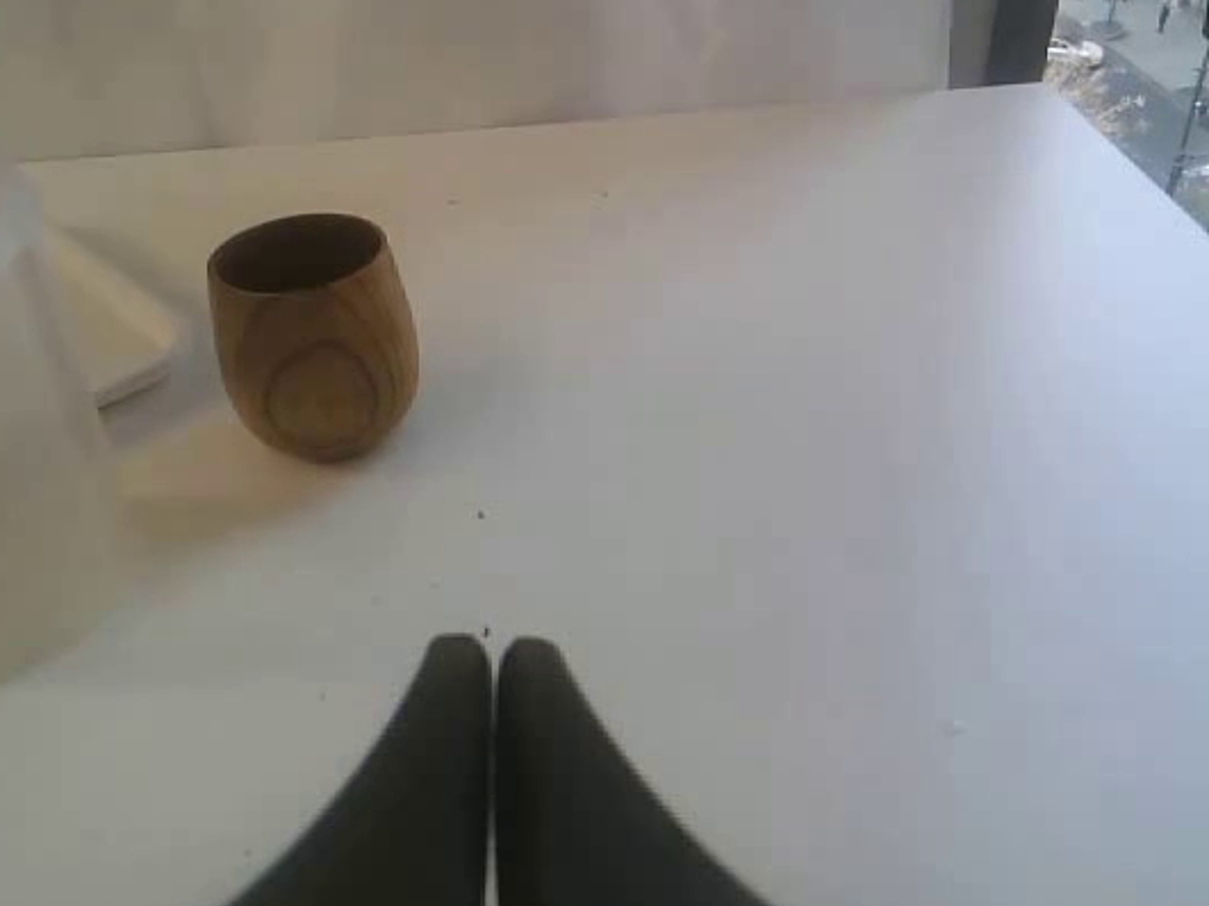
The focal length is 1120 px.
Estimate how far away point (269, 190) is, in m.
0.74
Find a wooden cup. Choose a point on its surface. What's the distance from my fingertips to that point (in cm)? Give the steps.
Where the fingertips would meet: at (492, 762), depth ≈ 12.0 cm
Wooden cup: at (310, 308), depth ≈ 41.6 cm
Ahead = object depth - fingertip depth = 41.6 - 12.0 = 29.6 cm
Right of the fingertips ≈ -6.3 cm
Down from the fingertips ≈ -8.5 cm
Total distance = √(ahead² + right² + down²) = √(29.6² + (-6.3)² + (-8.5)²) = 31.4 cm
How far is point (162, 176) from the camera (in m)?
0.79
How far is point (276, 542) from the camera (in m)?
0.43
